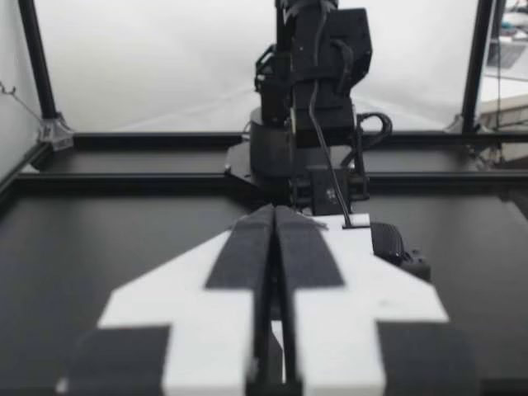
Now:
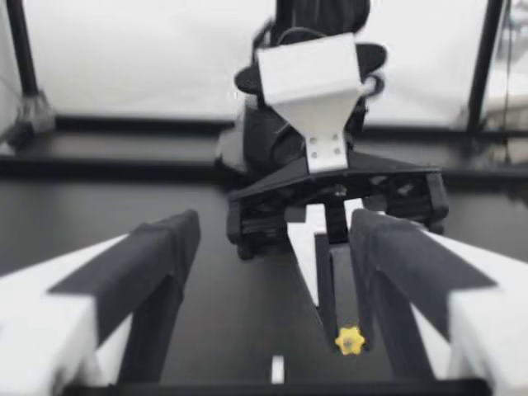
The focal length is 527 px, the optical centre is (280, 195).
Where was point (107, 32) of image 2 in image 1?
[119, 55]
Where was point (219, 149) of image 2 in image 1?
[227, 162]
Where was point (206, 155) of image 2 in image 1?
[216, 168]
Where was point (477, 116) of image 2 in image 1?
[471, 120]
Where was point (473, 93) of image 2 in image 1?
[467, 98]
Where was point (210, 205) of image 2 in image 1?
[222, 215]
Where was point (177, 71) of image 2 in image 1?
[186, 88]
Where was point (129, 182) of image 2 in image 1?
[146, 196]
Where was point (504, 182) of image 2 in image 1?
[496, 184]
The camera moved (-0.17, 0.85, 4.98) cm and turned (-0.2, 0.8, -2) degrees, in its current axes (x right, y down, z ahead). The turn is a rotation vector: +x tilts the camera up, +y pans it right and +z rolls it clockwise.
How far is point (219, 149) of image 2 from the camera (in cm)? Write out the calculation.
Match in image 1: (227, 162)
Lens distortion: small
Without the rotation = (227, 162) rotated by (0.2, -0.8, 2) degrees = (221, 158)
Shift in y = 158 - 149 = 9 px, too small to triangulate
Estimated depth ~ 72.5 cm
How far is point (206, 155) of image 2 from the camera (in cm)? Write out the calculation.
Match in image 1: (216, 168)
Lens distortion: small
Without the rotation = (216, 168) rotated by (0.2, -0.8, 2) degrees = (210, 164)
Shift in y = 164 - 155 = 9 px, too small to triangulate
Estimated depth ~ 75.7 cm
